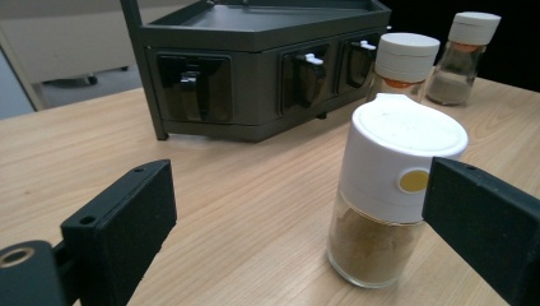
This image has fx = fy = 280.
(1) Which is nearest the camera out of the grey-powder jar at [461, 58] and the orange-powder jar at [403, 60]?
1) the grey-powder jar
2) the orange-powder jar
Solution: 2)
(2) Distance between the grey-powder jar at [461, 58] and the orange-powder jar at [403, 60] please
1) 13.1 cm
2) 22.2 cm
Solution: 2)
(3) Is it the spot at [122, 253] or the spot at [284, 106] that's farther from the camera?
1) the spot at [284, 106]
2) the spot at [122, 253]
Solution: 1)
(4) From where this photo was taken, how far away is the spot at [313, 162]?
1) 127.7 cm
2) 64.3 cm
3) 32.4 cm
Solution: 3)
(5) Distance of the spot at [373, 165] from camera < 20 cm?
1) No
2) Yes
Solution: 2)
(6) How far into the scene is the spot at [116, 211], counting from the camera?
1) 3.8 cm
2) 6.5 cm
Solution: 2)
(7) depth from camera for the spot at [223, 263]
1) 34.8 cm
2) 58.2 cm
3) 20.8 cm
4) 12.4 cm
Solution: 3)
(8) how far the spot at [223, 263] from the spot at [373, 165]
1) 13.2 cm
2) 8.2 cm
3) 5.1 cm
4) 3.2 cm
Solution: 1)
